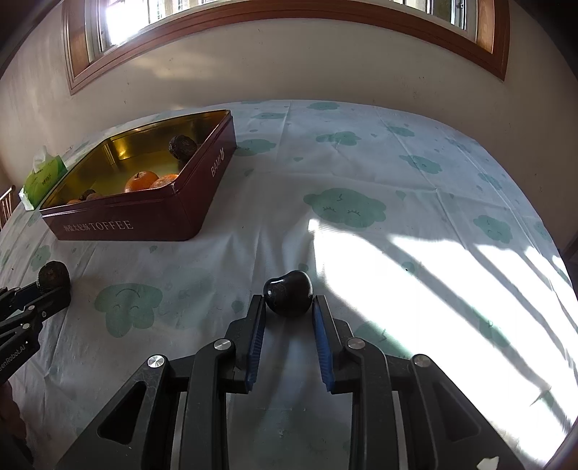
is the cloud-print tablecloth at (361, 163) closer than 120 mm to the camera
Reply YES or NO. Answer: NO.
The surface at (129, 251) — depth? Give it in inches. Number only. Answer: 6
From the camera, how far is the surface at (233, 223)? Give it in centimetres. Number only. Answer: 17
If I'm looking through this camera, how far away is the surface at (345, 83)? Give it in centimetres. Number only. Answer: 45
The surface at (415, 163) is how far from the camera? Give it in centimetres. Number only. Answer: 24
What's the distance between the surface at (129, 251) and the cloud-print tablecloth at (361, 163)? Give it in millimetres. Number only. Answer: 254
